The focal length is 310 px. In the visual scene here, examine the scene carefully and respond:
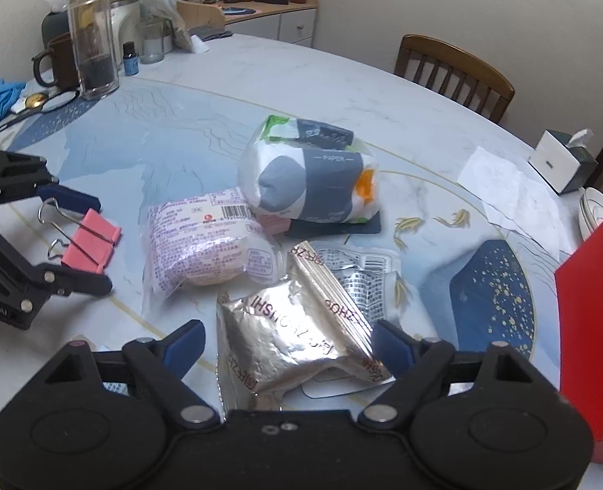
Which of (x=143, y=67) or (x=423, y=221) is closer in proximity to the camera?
(x=423, y=221)

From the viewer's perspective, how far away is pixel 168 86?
1.269 feet

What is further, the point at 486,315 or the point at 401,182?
the point at 401,182

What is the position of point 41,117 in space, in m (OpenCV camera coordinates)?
(-0.400, -0.203, 0.323)

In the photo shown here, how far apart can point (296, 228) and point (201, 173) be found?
10.6 cm

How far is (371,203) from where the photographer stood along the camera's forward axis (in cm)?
23.7

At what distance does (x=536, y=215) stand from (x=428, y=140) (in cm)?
17.8

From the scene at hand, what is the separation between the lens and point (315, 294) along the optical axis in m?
0.145

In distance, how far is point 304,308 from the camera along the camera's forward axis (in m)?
0.139

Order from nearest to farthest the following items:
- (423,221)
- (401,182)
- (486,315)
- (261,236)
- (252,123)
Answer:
1. (261,236)
2. (486,315)
3. (423,221)
4. (401,182)
5. (252,123)

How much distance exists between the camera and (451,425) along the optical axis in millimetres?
49

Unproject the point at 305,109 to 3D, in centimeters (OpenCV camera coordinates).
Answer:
(0.6, -17.4, 37.4)

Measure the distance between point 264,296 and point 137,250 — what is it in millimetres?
129

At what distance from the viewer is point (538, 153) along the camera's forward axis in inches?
15.52

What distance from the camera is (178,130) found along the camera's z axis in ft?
1.024

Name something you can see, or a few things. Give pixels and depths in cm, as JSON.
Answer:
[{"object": "crumpled silver foil packet", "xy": [292, 342], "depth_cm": 12.9}]

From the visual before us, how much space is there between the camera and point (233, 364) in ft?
0.420

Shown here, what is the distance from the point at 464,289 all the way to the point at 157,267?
0.229m
